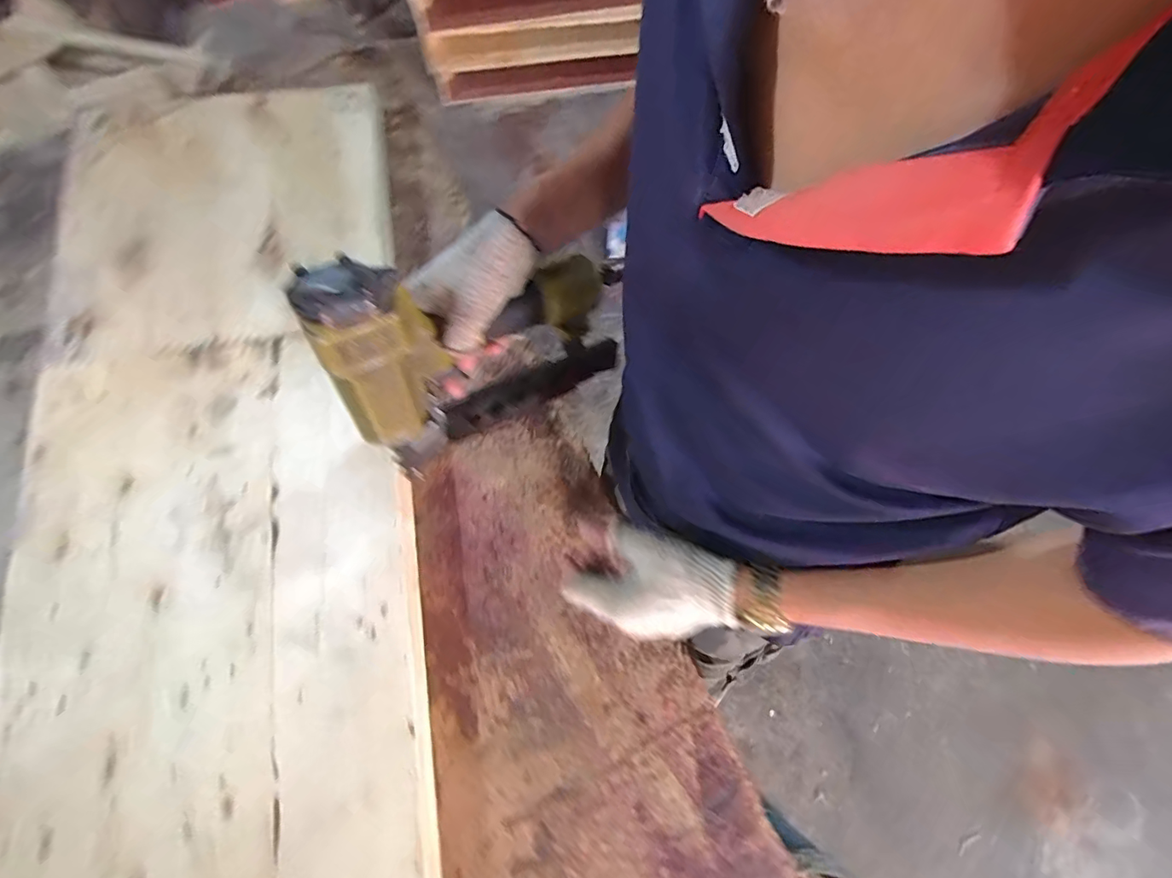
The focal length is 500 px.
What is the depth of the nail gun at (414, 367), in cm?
47.3
